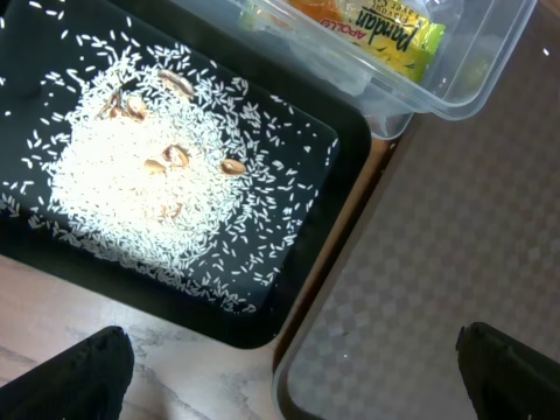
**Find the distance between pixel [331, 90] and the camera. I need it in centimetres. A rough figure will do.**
28 centimetres.

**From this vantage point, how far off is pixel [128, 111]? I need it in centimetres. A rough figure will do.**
27 centimetres.

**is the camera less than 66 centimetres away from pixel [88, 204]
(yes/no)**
Yes.

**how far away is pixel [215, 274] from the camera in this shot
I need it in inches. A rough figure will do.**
12 inches.

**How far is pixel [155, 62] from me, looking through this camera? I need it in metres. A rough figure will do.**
0.28 metres.

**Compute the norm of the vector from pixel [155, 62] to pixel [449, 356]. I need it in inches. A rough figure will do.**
14 inches.

